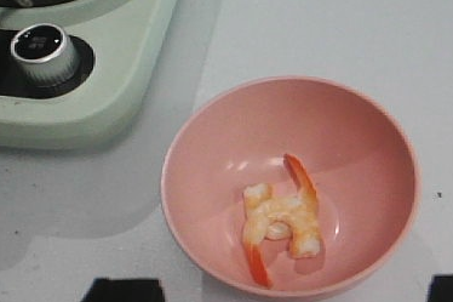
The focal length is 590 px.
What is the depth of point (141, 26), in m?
0.374
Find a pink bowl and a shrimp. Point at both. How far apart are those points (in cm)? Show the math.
Pink bowl: pixel (231, 146), depth ≈ 35.6 cm
Shrimp: pixel (271, 215), depth ≈ 34.3 cm
Difference across the image ≈ 4.7 cm
Depth difference = 35.6 − 34.3 = 1.3 cm
Straight-line distance = √(difference across the image² + depth difference²) = √(4.7² + 1.3²) = 4.9 cm
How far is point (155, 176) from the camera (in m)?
0.384
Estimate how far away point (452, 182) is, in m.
0.377
